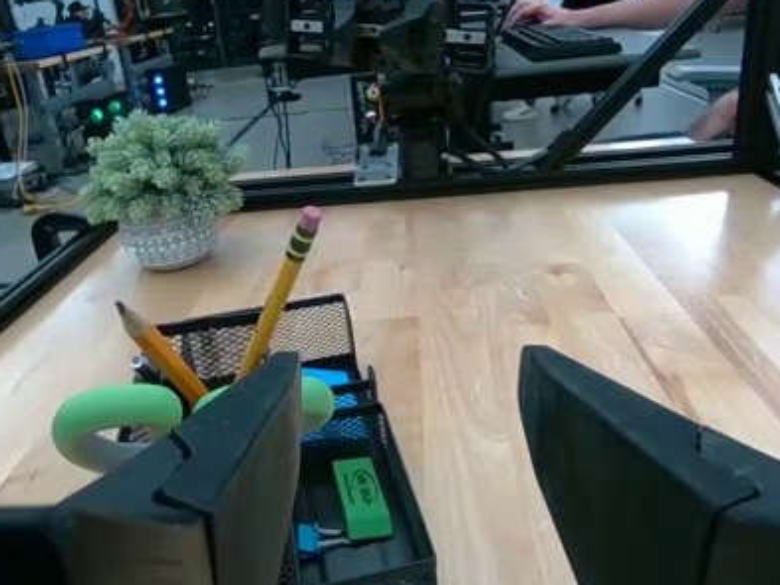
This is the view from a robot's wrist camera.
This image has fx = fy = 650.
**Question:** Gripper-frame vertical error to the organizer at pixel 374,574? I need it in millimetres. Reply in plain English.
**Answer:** Go 141 mm down.

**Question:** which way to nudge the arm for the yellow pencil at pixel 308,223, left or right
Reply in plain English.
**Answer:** From what I can see, left.

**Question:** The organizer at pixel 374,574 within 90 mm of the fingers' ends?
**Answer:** No.

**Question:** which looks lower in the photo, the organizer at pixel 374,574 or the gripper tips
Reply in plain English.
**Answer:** The organizer at pixel 374,574 is lower in the photo.

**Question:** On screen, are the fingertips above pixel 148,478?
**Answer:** Yes.

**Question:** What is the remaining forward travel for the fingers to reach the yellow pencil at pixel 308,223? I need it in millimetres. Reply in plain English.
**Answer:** 118 mm in the pointing direction.

